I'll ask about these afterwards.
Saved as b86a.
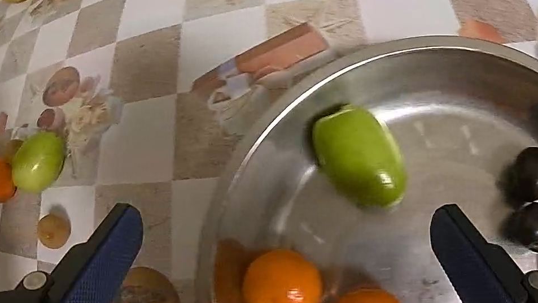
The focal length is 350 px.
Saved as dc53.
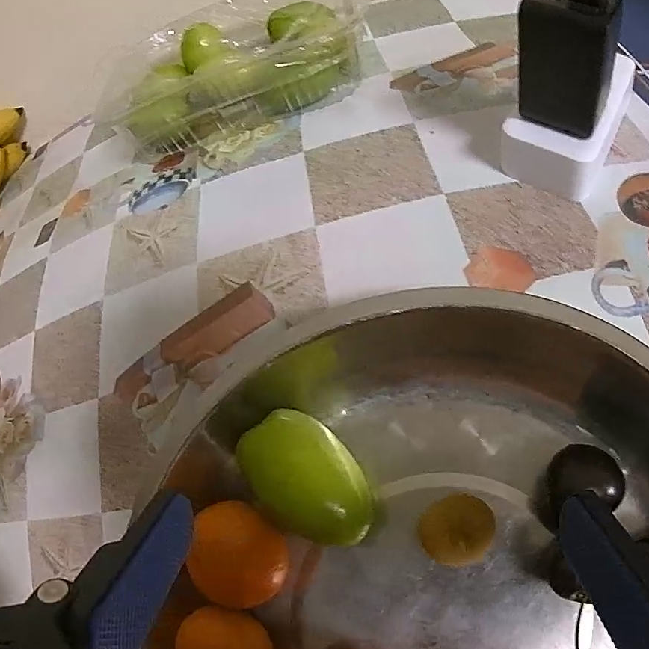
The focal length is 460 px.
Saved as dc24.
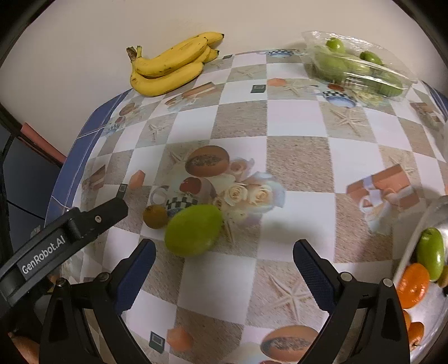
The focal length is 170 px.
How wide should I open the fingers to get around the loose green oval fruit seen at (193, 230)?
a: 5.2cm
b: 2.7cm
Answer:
a: 5.2cm
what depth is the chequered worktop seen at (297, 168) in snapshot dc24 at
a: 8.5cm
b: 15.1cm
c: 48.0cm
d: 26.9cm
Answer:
b: 15.1cm
